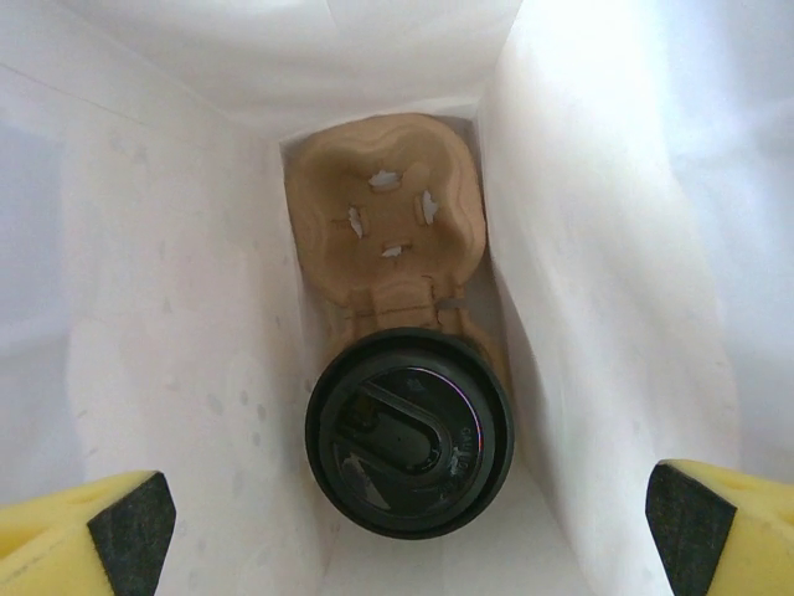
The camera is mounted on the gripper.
- finger-to-takeout coffee at x=410, y=431 gap: 10.2 centimetres
